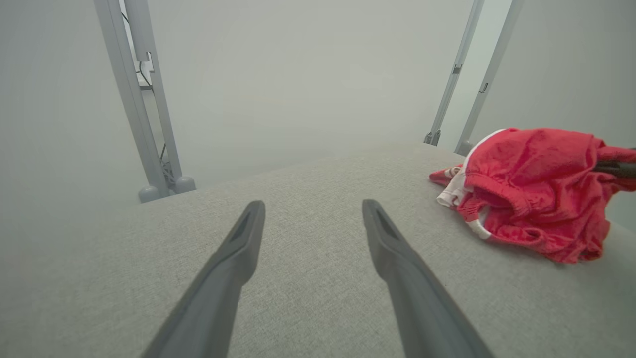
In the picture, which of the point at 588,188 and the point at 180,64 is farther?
the point at 180,64

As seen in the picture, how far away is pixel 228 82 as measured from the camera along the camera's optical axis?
53.7cm

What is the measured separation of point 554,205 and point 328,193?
0.25m

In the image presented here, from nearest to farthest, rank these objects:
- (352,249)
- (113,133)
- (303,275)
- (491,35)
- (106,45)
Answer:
(303,275)
(352,249)
(106,45)
(113,133)
(491,35)

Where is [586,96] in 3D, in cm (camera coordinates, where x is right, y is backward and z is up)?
(83.4, -70.6, 28.8)

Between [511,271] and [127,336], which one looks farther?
[511,271]

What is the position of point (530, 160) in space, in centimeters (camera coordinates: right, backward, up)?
(21.8, -24.1, 3.0)

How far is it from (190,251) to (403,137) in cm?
94.6

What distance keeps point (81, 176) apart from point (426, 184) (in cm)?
63.1

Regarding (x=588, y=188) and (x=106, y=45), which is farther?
(x=106, y=45)

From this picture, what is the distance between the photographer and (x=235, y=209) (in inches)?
11.65

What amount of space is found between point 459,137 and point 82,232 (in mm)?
1210

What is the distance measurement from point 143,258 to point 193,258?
0.04 meters

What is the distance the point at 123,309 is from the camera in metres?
0.18

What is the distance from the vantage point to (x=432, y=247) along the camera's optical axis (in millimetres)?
268

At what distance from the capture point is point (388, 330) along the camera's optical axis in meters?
0.18

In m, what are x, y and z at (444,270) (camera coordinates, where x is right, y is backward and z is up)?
(0.127, -0.241, -0.081)

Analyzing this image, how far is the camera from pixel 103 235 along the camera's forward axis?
242 mm

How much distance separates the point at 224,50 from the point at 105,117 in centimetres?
25.9

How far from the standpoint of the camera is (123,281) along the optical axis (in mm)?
197

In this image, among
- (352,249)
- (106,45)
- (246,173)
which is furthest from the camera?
(246,173)

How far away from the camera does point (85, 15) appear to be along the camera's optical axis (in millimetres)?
360

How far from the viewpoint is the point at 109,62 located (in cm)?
40.5
